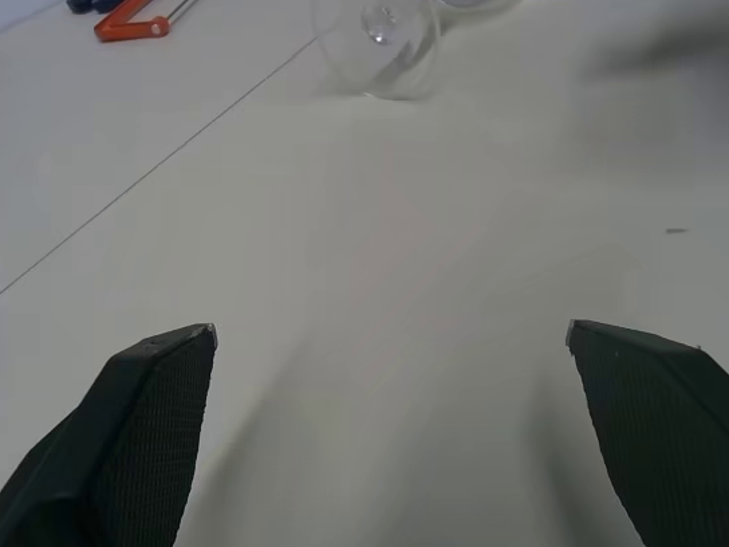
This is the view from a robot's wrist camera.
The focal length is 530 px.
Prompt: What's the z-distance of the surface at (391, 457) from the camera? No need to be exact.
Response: Its depth is about 13 centimetres.

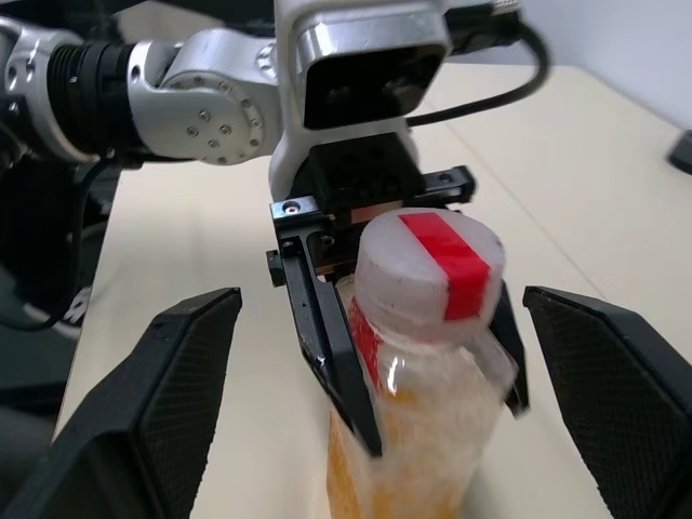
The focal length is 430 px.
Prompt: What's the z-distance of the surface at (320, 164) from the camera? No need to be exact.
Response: Its depth is about 14 centimetres.

